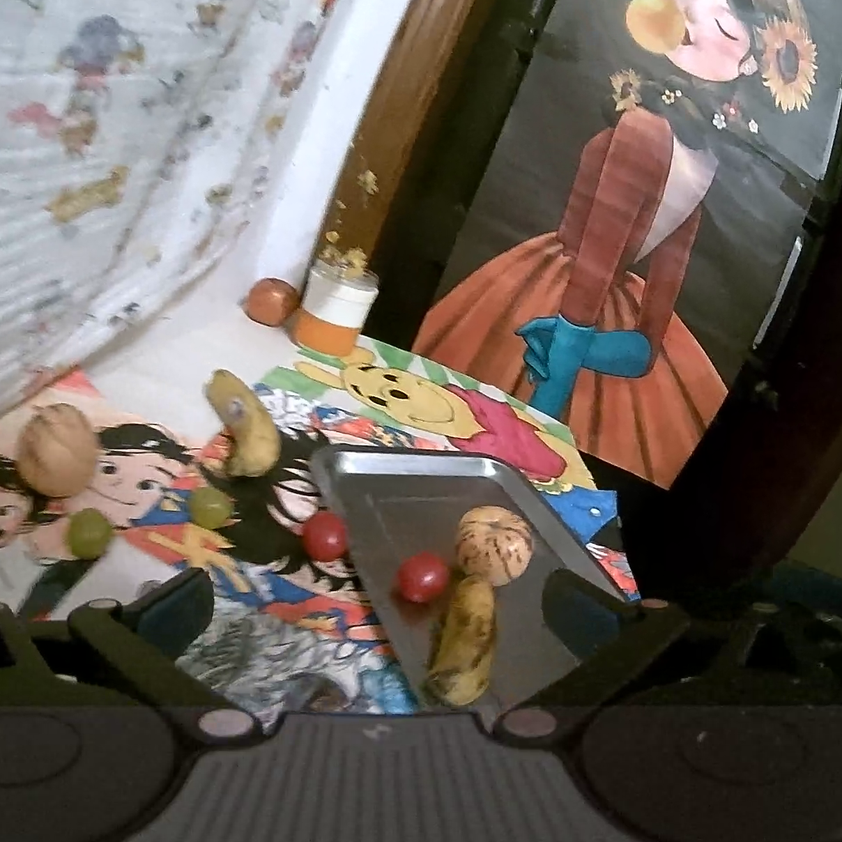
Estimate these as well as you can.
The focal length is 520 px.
(1) How far from the camera would you say the brown fruit at (57, 447) is?
Options: 108.5 cm | 51.0 cm | 23.9 cm | 230.9 cm
Solution: 23.9 cm
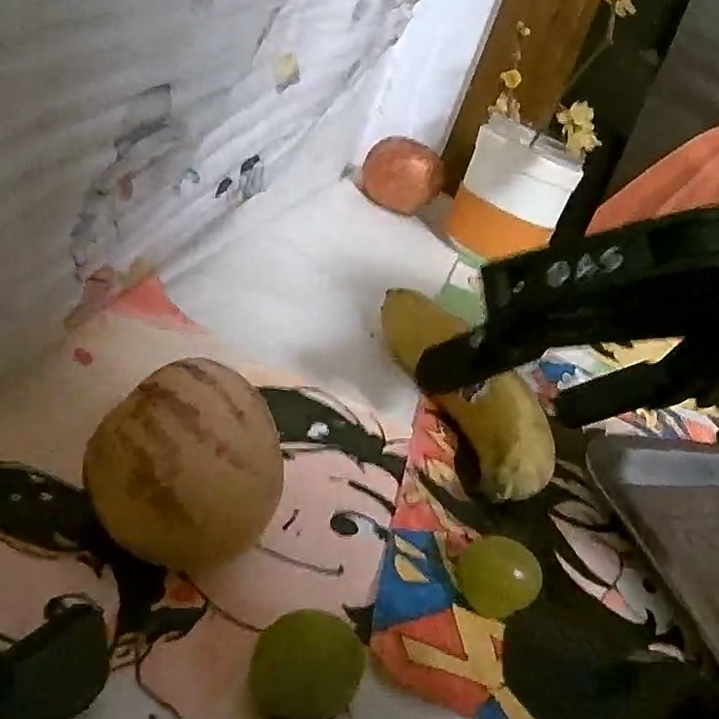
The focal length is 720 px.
(2) How far from the camera would you say the tan striped fruit at (182, 469) is?
Options: 15.9 cm | 8.7 cm
Solution: 15.9 cm
